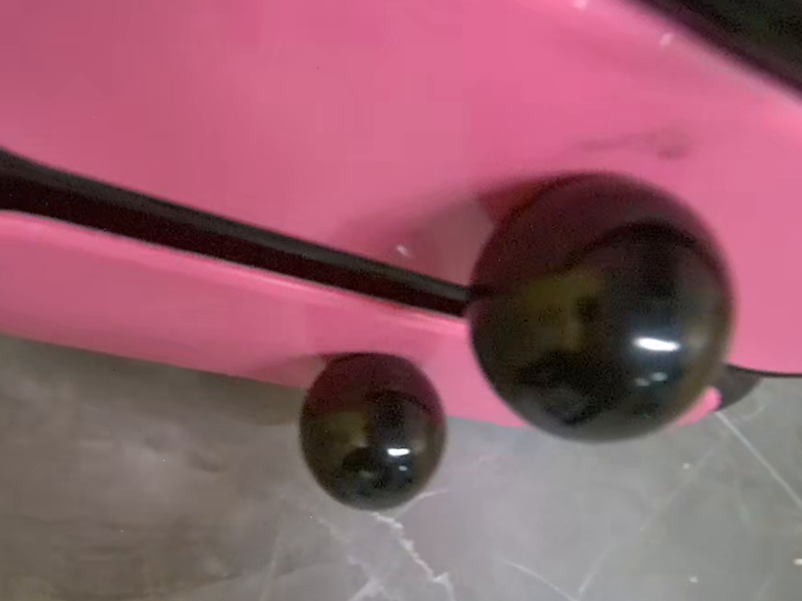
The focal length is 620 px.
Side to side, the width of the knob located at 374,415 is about 1.1 inches.
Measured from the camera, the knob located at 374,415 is 4.6 inches away.
